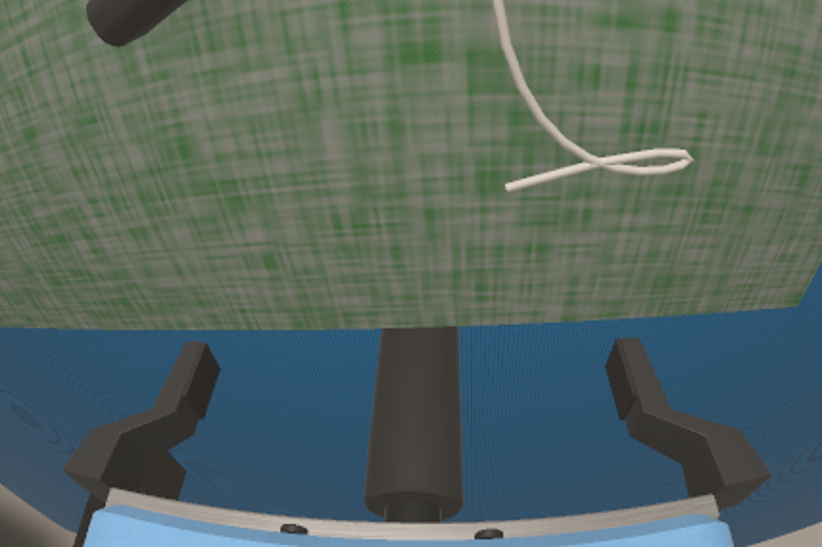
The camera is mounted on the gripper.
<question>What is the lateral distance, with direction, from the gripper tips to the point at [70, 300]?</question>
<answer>Left 24 cm.</answer>
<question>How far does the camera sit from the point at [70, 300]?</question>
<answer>Approximately 24 cm.</answer>
